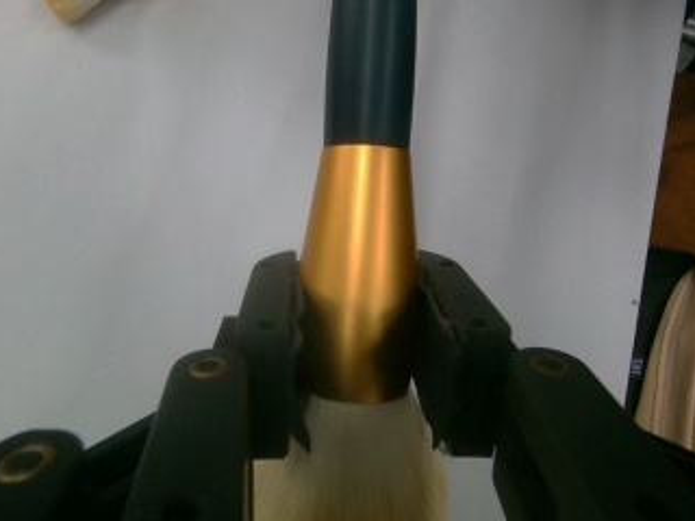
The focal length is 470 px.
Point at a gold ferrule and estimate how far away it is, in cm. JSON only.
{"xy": [357, 265], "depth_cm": 7.4}
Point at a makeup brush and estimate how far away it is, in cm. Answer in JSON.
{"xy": [368, 476], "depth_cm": 7.4}
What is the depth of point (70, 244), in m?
0.20
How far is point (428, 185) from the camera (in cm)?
22.0
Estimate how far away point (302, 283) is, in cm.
8.1
